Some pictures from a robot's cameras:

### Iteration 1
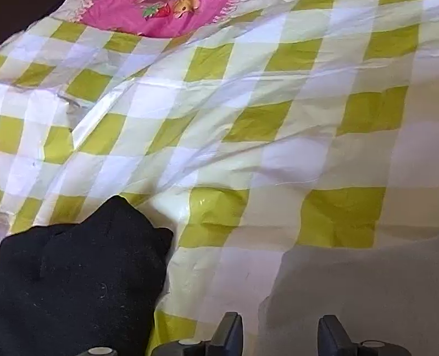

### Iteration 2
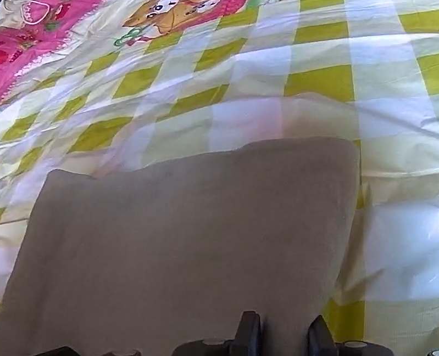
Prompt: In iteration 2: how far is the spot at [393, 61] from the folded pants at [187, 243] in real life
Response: 24.5 centimeters

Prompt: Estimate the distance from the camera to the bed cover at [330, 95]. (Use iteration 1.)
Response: 35.9 centimeters

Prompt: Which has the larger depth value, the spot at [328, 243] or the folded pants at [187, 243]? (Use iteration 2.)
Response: the folded pants at [187, 243]

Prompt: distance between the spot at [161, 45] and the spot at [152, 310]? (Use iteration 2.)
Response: 46.4 centimeters

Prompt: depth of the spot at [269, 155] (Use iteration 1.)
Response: 33.7 centimeters

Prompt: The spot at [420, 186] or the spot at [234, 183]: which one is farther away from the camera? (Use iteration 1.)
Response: the spot at [234, 183]

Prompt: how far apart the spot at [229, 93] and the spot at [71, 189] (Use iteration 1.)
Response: 21.7 centimeters

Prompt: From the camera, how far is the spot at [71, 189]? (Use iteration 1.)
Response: 47.7 centimeters

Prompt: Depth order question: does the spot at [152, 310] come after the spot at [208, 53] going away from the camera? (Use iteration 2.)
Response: no

